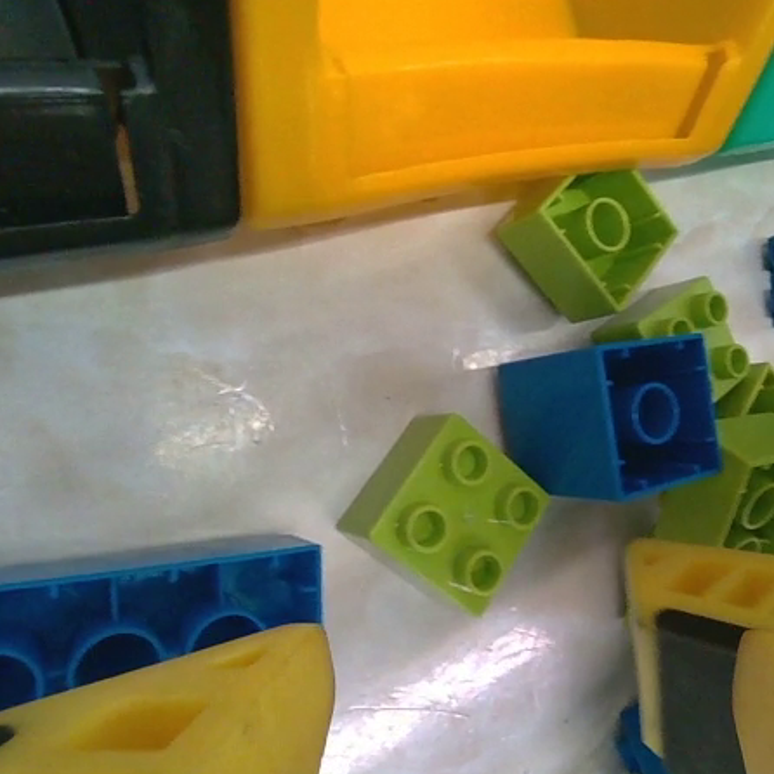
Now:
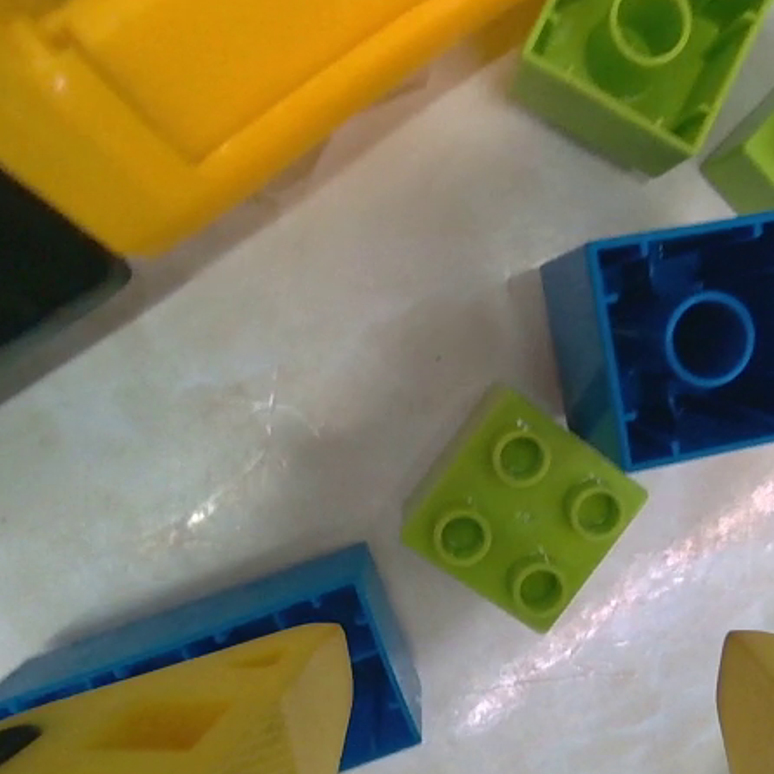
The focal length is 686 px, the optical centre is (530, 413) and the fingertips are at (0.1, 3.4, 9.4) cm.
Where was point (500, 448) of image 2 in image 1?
[457, 453]
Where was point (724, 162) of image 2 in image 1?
[611, 331]
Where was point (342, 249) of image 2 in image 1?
[343, 287]
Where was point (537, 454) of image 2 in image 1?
[481, 460]
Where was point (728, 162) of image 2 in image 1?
[614, 332]
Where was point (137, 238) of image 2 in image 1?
[285, 208]
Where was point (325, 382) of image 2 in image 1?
[293, 387]
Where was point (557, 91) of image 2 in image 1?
[547, 241]
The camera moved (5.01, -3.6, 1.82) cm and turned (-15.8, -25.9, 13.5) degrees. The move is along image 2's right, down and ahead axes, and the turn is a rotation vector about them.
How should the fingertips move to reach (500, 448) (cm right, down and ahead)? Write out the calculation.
Same point in image 1: (457, 453)
Lens distortion: small
Without the rotation = (457, 453) rotated by (15.8, 25.9, -13.5) degrees = (767, 235)
Shift in x = 767 - 500 = 267 px
Pixels from centre = 767 - 530 = 237 px
Depth = (focal length * move right - pixels from centre * move ahead) / shift = (686 * 5.01 - 237 * 1.82) / 267 = (3436.86 - 431.34) / 267 = 3005.52 / 267 = 11.3 cm
Right of the camera = (x - centre x) * depth / focal length = (500 - 530) * 11.3 / 686 = -0.5 cm
Down from the camera = (y - centre y) * depth / focal length = (448 - 413) * 11.3 / 686 = 0.6 cm
From the fingertips = (right, down, depth) - fingertips = (-0.5, 0.6, 11.3) - (0.1, 3.4, 9.4) = (-0.6, -2.8, 1.9) cm
Between the fingers? no
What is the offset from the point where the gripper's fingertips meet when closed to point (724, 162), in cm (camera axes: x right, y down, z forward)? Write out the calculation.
Same point in image 1: (611, 331)
Lens distortion: small
Without the rotation = (611, 331) rotated by (15.8, 25.9, -13.5) degrees = (936, 25)
Shift in x = 936 - 724 = 212 px
Pixels from centre = 936 - 530 = 406 px
Depth = (focal length * move right - pixels from centre * move ahead) / shift = (686 * 5.01 - 406 * 1.82) / 212 = (3436.86 - 738.92) / 212 = 2697.94 / 212 = 12.7 cm
Right of the camera = (x - centre x) * depth / focal length = (724 - 530) * 12.7 / 686 = 3.6 cm
Down from the camera = (y - centre y) * depth / focal length = (162 - 413) * 12.7 / 686 = -4.6 cm
From the fingertips = (right, down, depth) - fingertips = (3.6, -4.6, 12.7) - (0.1, 3.4, 9.4) = (3.5, -8.0, 3.3) cm
Between the fingers? no
